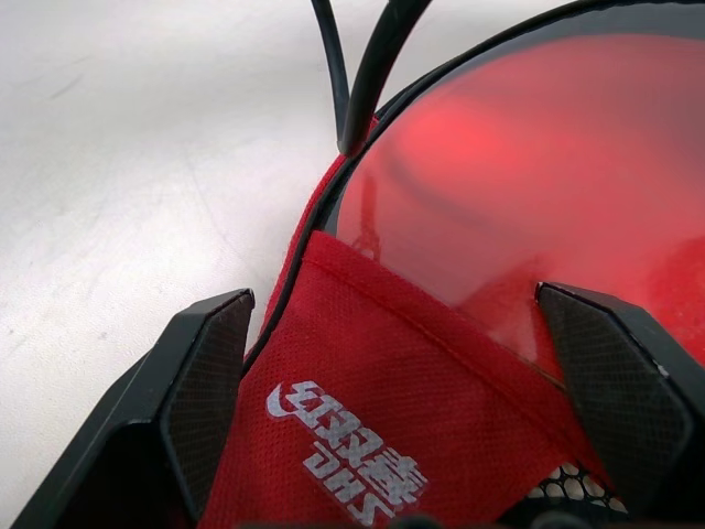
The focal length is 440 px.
Distance of the point at [267, 375] from the lens?
[A] 0.105 m
[B] 0.157 m
[A] 0.105 m
How far does the point at [604, 304] lie from the point of view of this shot?
[A] 0.301 m
[B] 0.078 m
[C] 0.192 m
[D] 0.122 m
[B] 0.078 m
Can you tell if the point at [229, 333] is more than 0.1 m away from the camera?
[A] No
[B] Yes
[A] No
the depth at the point at [117, 391]?
[A] 0.115 m
[B] 0.035 m
[C] 0.064 m
[C] 0.064 m
